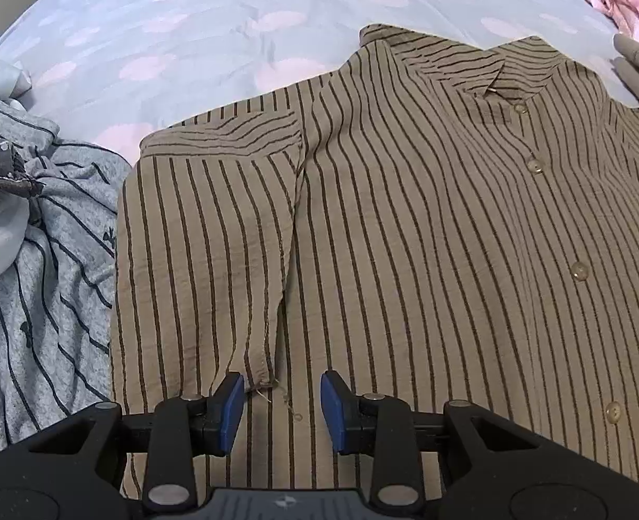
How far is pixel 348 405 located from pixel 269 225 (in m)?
0.14

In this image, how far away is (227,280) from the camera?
205mm

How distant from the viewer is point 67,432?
0.232 feet

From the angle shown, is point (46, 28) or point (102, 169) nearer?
point (102, 169)

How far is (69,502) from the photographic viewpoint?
0.150 ft

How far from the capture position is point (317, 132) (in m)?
0.28

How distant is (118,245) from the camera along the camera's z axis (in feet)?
0.66

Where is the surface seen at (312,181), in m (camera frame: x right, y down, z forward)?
(-0.004, -0.052, 0.257)

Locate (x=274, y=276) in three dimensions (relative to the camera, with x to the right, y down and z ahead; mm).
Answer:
(-25, 9, 211)

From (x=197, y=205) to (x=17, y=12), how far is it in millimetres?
2109

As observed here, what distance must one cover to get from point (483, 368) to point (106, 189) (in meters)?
0.26

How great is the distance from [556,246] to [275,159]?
0.670ft

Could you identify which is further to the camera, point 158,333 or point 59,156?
point 59,156

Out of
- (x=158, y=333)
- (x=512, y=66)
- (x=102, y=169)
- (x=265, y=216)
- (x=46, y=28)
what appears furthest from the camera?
(x=46, y=28)

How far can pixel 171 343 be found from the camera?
0.18 m

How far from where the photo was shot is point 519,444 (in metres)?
0.07

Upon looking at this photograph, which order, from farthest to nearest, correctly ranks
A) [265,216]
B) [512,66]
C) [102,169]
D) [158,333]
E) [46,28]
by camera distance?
[46,28]
[512,66]
[102,169]
[265,216]
[158,333]

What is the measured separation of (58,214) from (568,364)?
13.97 inches

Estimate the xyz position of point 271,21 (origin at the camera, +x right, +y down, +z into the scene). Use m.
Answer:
(-0.054, -0.301, 0.423)

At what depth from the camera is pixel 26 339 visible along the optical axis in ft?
0.60

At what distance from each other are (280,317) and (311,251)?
0.148 feet

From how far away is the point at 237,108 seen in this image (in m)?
0.30
